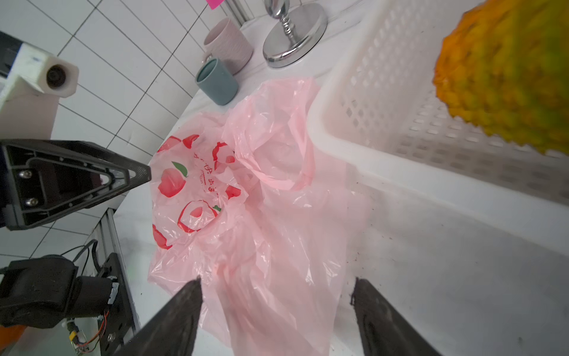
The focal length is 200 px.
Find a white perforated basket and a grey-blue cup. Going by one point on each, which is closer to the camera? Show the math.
White perforated basket: at (380, 121), depth ≈ 21.0 cm
Grey-blue cup: at (216, 80), depth ≈ 43.8 cm
Depths: 21.0 < 43.8
Closer to the camera: white perforated basket
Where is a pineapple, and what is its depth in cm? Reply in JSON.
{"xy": [500, 80], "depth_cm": 12.1}
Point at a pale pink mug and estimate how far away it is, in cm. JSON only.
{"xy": [226, 43], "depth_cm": 47.2}
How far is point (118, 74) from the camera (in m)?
0.52
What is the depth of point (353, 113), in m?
0.18
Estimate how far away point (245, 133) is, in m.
0.23
